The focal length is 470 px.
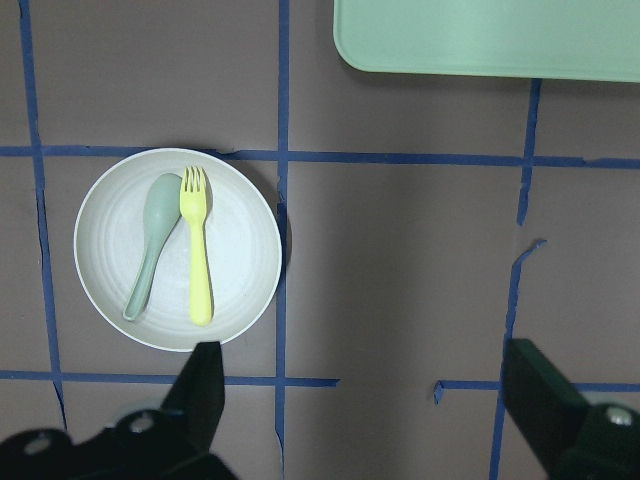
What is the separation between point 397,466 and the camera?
52.3 centimetres

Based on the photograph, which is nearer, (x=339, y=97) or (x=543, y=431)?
(x=543, y=431)

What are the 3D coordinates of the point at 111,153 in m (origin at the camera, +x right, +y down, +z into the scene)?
(-0.211, -0.083, 0.456)

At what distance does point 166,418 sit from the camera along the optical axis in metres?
0.105

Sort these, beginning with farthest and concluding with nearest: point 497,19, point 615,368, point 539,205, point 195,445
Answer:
point 615,368 > point 539,205 > point 497,19 > point 195,445

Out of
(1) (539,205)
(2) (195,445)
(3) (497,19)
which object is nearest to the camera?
(2) (195,445)

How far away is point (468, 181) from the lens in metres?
0.458

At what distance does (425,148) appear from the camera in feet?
1.482

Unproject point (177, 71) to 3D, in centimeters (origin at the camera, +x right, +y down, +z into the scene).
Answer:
(-14.1, -15.6, 43.8)

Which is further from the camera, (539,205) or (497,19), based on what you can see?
(539,205)

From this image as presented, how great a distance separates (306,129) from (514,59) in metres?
0.203

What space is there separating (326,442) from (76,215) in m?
0.356

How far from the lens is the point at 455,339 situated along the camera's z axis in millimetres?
492

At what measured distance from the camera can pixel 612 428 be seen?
94mm

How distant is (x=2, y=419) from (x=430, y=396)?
18.48 inches

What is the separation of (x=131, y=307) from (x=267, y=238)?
0.155 m

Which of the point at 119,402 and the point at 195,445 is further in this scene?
the point at 119,402

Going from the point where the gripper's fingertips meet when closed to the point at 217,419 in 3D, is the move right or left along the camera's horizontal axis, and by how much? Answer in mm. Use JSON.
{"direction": "left", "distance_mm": 44}

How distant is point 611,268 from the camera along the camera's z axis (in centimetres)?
47.6

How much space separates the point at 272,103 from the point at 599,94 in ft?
1.016

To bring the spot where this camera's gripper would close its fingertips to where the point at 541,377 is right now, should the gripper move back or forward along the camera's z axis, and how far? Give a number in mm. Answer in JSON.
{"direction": "back", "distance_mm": 41}

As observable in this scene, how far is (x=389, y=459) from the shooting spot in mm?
521

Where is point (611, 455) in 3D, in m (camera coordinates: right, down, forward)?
(0.052, 0.040, 0.086)

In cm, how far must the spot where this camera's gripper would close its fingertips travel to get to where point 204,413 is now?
5.7

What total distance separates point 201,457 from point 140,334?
43.4cm

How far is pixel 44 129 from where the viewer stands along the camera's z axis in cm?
44.9

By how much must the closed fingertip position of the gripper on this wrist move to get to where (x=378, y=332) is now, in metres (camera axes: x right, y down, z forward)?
(0.041, 0.060, 0.331)
